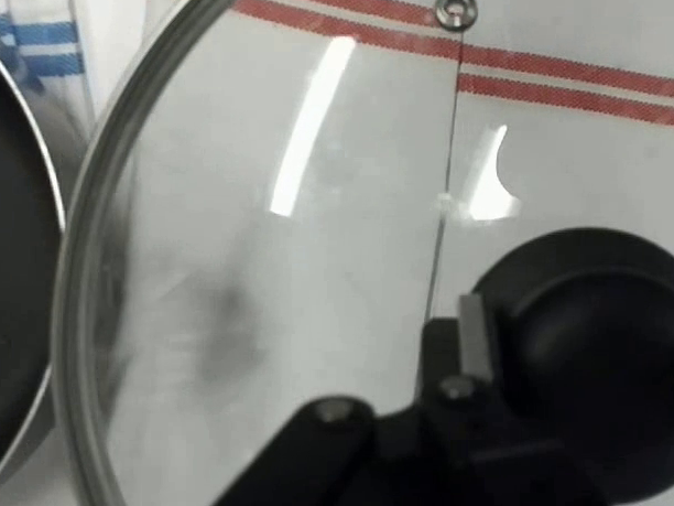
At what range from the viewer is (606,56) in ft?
1.290

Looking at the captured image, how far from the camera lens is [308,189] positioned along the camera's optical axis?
38.8 centimetres

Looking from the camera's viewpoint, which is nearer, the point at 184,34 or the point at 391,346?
the point at 184,34

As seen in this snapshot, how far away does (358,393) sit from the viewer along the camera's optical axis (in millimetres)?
388

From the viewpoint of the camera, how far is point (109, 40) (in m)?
0.389

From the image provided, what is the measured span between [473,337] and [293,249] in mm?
249

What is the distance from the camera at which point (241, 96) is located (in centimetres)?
38.6

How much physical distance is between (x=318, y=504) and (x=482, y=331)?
56 mm

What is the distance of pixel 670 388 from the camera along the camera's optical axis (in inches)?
6.05

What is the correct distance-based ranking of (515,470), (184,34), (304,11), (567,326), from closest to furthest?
(515,470)
(567,326)
(184,34)
(304,11)

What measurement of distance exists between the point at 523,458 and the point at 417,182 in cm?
29.8

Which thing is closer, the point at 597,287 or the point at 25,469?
the point at 597,287

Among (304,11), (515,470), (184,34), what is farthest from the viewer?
(304,11)

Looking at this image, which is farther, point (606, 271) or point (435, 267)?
point (435, 267)

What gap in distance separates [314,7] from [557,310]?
267 mm

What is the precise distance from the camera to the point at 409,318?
1.278 feet

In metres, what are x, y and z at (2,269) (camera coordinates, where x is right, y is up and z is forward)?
(-0.147, -0.007, 0.386)

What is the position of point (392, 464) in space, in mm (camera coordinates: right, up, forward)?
(8, -30, 115)

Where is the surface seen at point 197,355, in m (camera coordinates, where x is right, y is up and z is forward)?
(-0.063, -0.048, 0.389)

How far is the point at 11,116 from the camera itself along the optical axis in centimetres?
37.2

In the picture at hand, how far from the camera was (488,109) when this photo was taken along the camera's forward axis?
39.1 centimetres

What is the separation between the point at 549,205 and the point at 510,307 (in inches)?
9.61

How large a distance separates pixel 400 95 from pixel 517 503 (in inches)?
12.43
